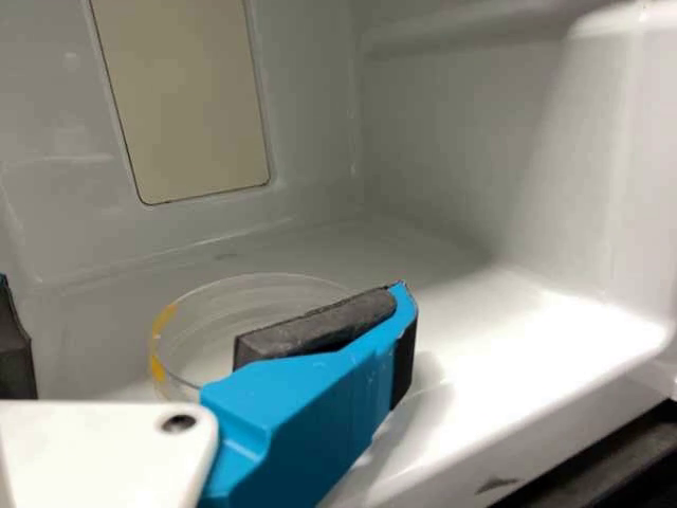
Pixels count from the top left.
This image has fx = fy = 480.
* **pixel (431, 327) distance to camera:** 209mm.
